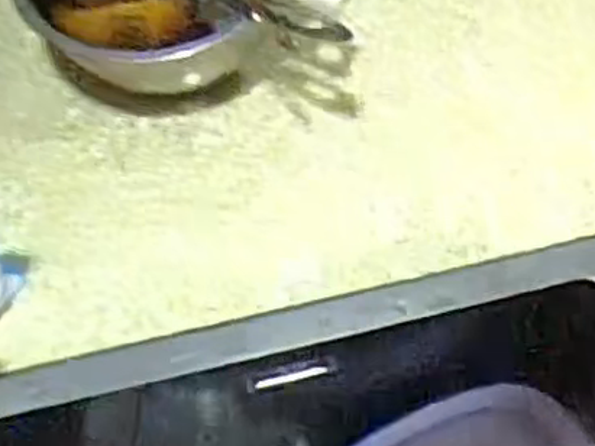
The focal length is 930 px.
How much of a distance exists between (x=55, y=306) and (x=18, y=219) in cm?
6.3

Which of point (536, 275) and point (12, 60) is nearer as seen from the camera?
point (536, 275)

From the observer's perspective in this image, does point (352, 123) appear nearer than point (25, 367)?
No

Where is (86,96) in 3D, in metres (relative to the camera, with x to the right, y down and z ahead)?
(-0.132, -0.080, 0.594)

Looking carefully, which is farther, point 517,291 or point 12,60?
point 12,60

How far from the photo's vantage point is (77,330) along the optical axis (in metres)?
0.530

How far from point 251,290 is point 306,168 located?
88 mm

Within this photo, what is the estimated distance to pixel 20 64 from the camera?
2.002ft

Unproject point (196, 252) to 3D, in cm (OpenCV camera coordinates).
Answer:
(-5.8, 1.7, 54.5)

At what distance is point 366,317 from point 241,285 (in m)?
0.074

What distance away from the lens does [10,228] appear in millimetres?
563

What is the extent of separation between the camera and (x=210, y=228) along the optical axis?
0.552 metres

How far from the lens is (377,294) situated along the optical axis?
524 mm

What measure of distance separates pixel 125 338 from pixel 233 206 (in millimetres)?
99

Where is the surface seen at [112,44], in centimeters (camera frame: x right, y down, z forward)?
(-10.3, -10.0, 52.4)

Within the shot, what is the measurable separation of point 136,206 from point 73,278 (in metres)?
0.056

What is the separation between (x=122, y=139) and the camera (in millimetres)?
585

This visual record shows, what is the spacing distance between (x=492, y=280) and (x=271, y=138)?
0.162 metres

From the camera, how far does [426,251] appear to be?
0.532 meters

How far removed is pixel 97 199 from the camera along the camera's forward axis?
56.9 centimetres

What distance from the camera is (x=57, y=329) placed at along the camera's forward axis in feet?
1.744
